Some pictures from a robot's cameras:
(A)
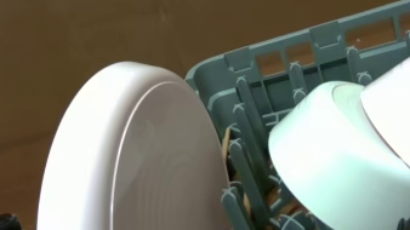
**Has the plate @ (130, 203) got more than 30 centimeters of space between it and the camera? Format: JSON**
{"estimate": false}

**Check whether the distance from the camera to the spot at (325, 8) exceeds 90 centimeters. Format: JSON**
{"estimate": false}

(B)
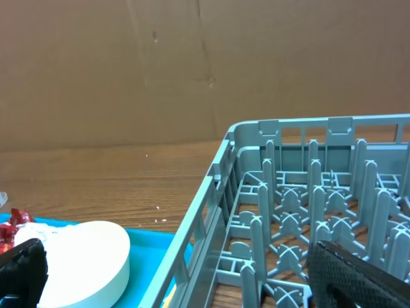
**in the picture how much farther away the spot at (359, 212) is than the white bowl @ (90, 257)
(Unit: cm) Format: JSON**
{"estimate_cm": 4.9}

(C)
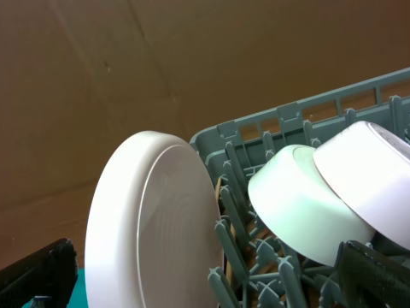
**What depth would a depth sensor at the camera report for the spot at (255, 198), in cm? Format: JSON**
{"estimate_cm": 24.1}

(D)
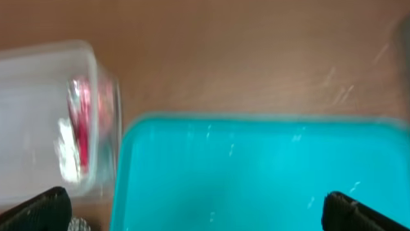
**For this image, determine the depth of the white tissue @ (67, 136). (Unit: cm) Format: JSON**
{"estimate_cm": 36.3}

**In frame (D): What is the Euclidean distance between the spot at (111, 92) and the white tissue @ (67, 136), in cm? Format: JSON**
{"estimate_cm": 9.4}

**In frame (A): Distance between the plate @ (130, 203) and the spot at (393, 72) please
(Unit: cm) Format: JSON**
{"estimate_cm": 17.7}

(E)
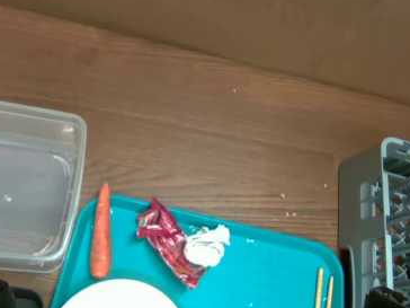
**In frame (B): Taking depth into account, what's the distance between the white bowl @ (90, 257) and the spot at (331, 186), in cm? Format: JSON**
{"estimate_cm": 32.7}

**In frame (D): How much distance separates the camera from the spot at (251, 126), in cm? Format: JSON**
{"estimate_cm": 39.1}

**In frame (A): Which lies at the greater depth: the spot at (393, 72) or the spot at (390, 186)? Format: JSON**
{"estimate": "spot at (393, 72)"}

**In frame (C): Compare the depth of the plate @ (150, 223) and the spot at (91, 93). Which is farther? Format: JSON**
{"estimate": "spot at (91, 93)"}

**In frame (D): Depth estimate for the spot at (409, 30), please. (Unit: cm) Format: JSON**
{"estimate_cm": 38.8}

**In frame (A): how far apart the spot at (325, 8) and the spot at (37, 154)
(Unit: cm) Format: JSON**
{"estimate_cm": 52.0}

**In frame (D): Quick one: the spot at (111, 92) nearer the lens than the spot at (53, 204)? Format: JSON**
{"estimate": false}

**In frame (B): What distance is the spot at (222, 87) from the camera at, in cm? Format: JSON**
{"estimate_cm": 59.3}

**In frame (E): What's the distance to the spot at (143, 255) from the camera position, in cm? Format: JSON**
{"estimate_cm": 51.2}

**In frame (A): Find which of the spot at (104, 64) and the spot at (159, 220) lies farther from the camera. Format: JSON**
{"estimate": "spot at (104, 64)"}

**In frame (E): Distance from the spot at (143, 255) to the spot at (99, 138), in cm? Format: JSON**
{"estimate_cm": 19.5}

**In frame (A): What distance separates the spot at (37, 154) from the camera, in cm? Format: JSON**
{"estimate_cm": 66.6}

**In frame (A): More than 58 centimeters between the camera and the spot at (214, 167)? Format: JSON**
{"estimate": false}

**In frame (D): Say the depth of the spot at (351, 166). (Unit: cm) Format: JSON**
{"estimate_cm": 36.8}

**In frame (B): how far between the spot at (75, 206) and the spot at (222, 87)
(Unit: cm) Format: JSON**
{"estimate_cm": 37.6}

